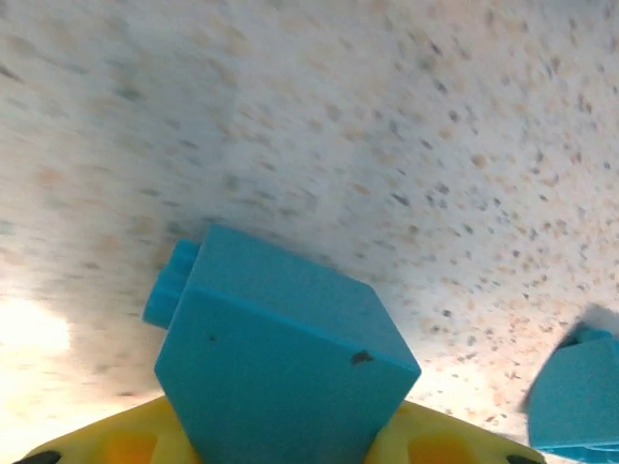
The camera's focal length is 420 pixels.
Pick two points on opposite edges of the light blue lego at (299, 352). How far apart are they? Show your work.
Actual span ≈ 4.4 cm
Edges: (179, 416), (383, 309)
Span in pixels = √((383 - 179)² + (416 - 309)²) = 230 px
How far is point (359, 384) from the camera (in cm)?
6.8
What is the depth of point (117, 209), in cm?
8.6
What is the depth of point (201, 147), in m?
0.086
